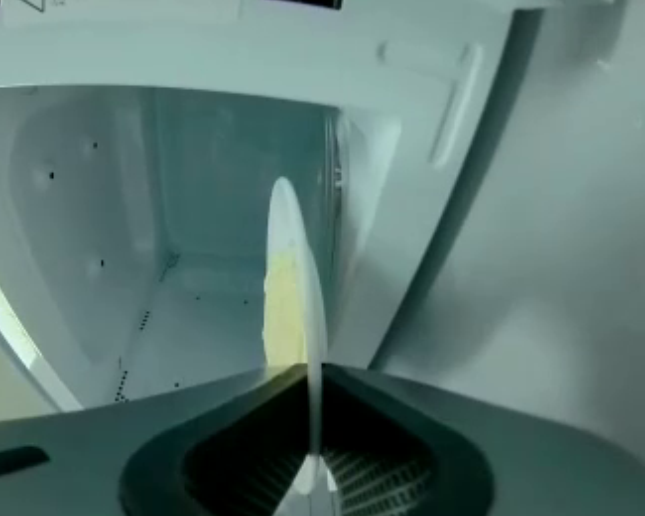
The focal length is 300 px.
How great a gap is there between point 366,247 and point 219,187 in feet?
0.989

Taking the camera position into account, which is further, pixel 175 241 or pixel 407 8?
pixel 175 241

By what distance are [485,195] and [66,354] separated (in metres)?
0.275

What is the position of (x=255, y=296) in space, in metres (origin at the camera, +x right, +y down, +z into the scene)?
(-0.091, 0.053, 0.402)

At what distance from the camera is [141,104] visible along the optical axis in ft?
0.854

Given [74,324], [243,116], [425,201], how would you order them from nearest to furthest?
[425,201]
[74,324]
[243,116]

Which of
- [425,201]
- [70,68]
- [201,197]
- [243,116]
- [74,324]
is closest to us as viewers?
[70,68]

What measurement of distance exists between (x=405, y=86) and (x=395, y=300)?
92mm

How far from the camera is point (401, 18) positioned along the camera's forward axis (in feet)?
0.202

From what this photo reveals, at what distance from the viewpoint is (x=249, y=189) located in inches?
14.55

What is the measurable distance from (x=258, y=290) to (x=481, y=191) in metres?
0.341

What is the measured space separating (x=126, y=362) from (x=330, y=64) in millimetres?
329

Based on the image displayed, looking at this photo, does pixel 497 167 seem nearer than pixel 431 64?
No

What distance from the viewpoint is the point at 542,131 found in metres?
0.083

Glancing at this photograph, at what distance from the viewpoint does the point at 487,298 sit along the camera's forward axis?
11.2 cm

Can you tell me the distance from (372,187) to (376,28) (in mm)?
54

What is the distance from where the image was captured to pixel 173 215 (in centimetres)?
37.8

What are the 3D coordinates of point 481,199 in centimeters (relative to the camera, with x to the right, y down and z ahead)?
(6.6, -2.3, 11.4)

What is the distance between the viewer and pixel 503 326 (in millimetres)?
103

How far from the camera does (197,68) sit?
0.212 feet

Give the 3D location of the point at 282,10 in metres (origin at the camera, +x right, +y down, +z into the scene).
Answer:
(-0.009, -0.057, 0.055)

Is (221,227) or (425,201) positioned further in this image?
(221,227)

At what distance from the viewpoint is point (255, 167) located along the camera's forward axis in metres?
0.350
